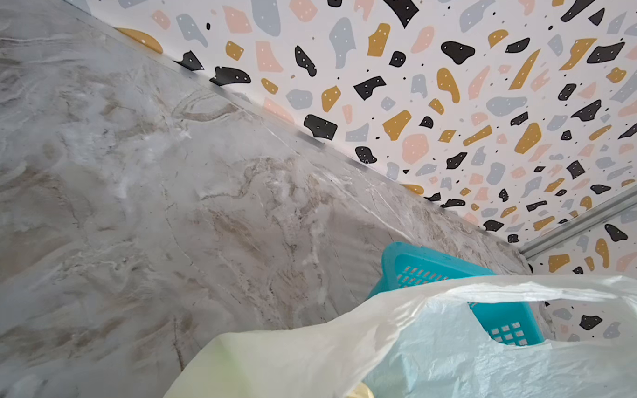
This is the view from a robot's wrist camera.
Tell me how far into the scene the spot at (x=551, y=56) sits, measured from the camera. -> 0.467 m from the camera.
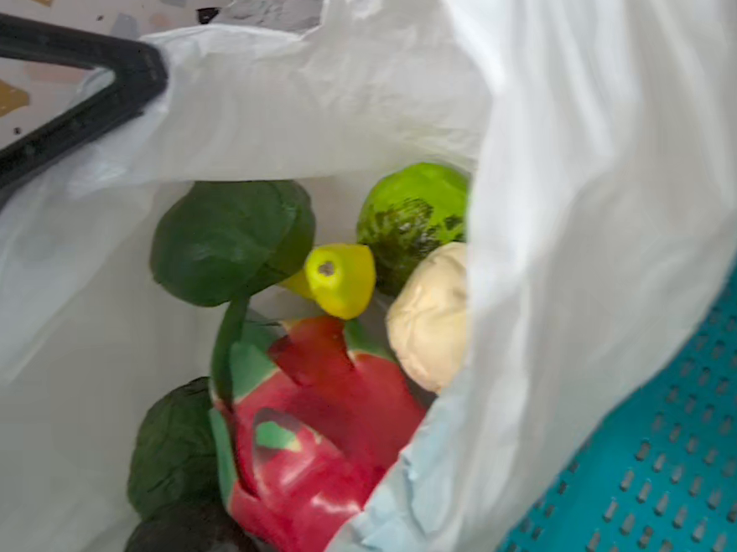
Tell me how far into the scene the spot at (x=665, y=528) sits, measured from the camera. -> 0.233 m from the camera.
